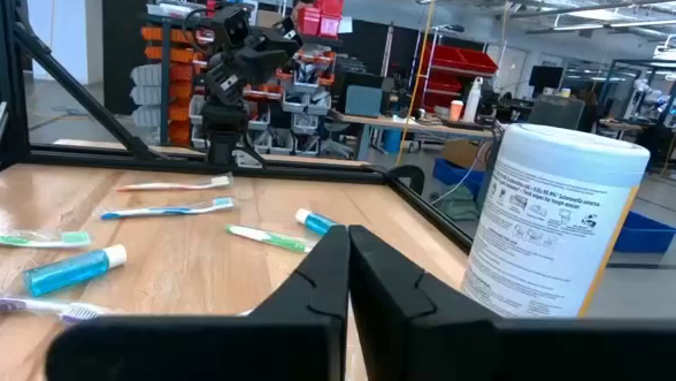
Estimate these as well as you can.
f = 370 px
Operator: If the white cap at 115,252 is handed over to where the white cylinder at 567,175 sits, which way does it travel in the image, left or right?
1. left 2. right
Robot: 2
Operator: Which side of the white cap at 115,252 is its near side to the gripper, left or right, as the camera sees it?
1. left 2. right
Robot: 2
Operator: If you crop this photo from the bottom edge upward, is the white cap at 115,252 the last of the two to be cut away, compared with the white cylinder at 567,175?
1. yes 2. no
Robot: 2
